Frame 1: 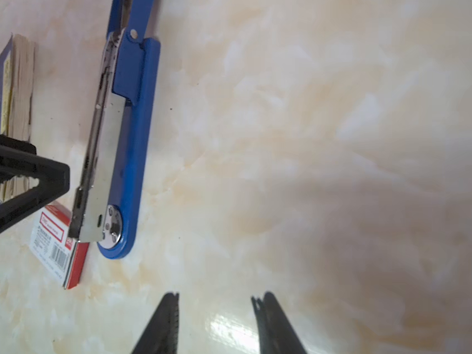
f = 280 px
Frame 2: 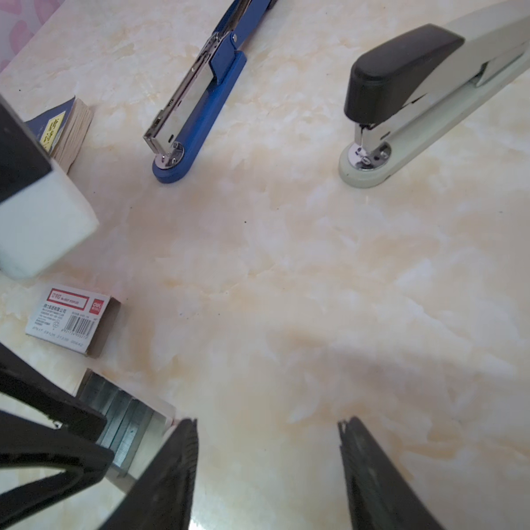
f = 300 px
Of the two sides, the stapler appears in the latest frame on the right.
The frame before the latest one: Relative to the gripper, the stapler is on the left.
